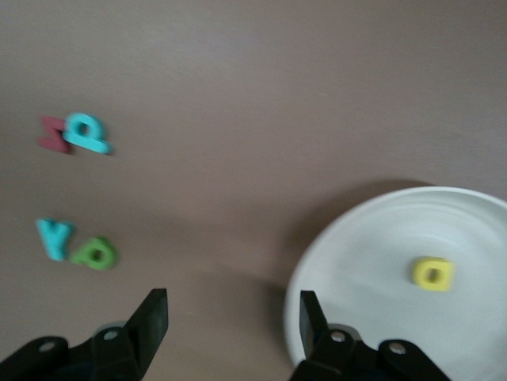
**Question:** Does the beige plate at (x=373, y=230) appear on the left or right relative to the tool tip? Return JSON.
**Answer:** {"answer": "right"}

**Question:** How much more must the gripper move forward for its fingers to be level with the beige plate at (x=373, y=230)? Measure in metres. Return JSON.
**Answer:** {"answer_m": 0.068}

